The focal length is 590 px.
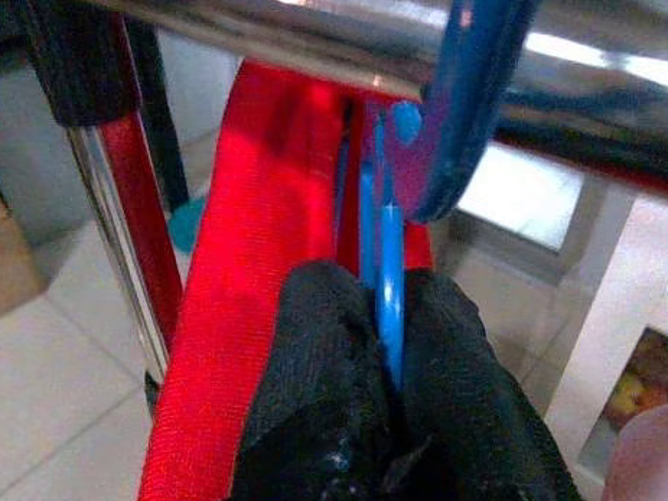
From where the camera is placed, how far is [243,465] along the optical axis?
0.060 metres

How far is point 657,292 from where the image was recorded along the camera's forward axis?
64.6 centimetres

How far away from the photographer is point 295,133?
146 mm

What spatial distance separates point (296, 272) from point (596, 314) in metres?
0.707

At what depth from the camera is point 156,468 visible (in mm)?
96

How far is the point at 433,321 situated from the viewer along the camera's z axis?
0.074 meters

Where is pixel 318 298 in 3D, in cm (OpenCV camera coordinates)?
(-0.2, 0.6, 7.5)

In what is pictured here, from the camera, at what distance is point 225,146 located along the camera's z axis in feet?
0.482

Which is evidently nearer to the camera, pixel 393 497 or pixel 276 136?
pixel 393 497

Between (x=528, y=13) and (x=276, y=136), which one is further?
(x=276, y=136)

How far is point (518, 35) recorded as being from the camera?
5.9 cm

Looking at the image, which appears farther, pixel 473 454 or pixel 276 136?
pixel 276 136

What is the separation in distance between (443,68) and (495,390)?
0.036m

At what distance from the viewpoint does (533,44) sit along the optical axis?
0.266ft

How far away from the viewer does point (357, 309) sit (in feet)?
0.242

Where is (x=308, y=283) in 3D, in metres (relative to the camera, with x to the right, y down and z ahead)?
(-0.003, 0.004, 0.079)

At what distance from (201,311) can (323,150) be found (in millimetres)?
53

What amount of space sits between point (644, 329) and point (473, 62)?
72.7 centimetres

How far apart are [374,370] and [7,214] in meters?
1.241

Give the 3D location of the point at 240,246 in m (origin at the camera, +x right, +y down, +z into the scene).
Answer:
(-0.020, -0.001, 0.127)

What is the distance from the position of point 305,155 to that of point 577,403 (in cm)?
78.0
